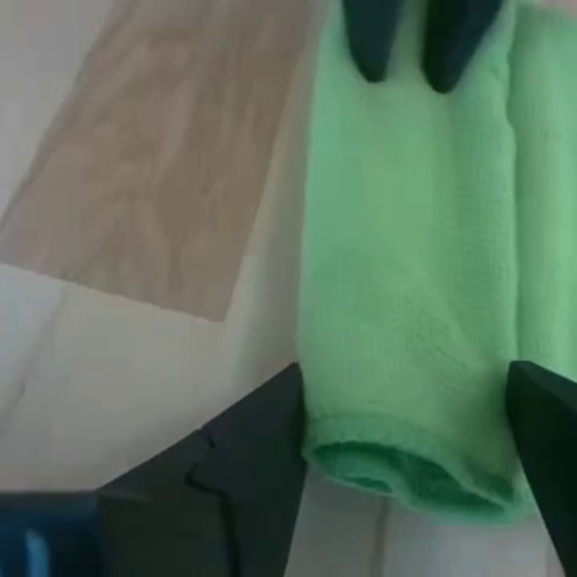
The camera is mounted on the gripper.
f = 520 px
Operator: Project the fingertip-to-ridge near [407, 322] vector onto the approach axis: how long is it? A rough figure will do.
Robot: 1 centimetre
